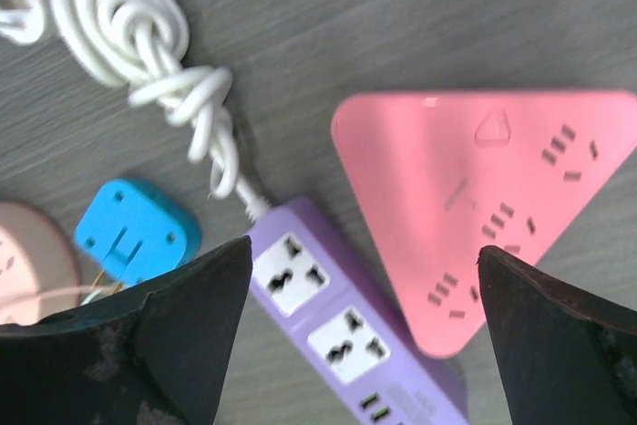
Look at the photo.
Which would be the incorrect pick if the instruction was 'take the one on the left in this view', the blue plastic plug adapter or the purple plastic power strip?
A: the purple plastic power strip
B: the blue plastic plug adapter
A: the purple plastic power strip
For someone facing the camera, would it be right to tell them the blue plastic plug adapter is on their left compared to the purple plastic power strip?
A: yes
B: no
B: no
